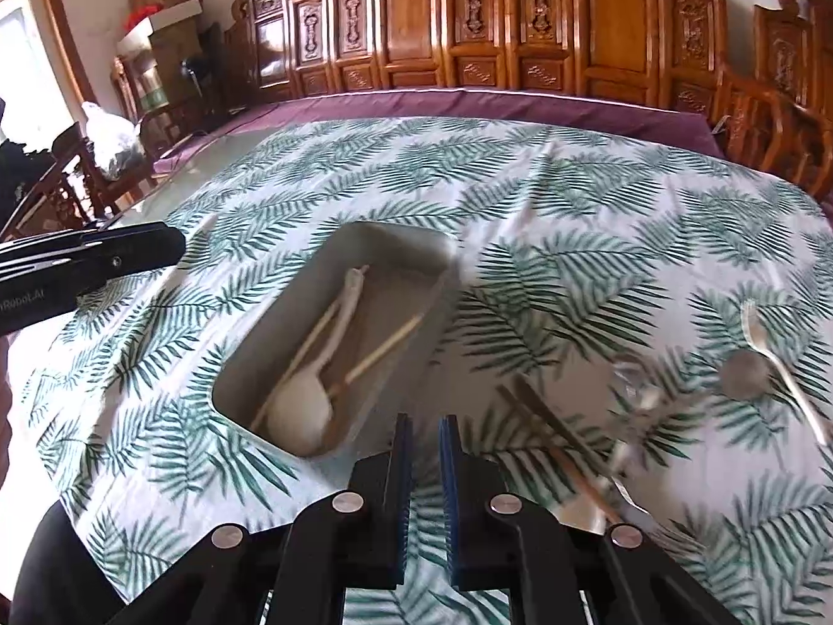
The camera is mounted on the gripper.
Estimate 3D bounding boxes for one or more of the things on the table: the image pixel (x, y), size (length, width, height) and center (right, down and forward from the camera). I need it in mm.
1. gray metal tray: [412, 271], [209, 133, 54], [-50, 14, 294] mm

